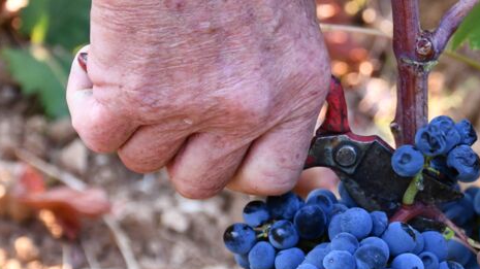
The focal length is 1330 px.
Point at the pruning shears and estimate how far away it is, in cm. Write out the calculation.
Location: (363, 161)
Edges: (82, 53), (450, 201)
Size in pixels = sqrt((450 - 82)^2 + (201 - 53)^2) = 397 px
Actual size: about 17.9 cm
Distance = focal length * actual size / size in pixels = 1330 * 17.9 / 397 = 60.0 cm
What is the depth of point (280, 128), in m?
0.599
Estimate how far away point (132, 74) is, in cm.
57.3
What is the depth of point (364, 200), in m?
0.599
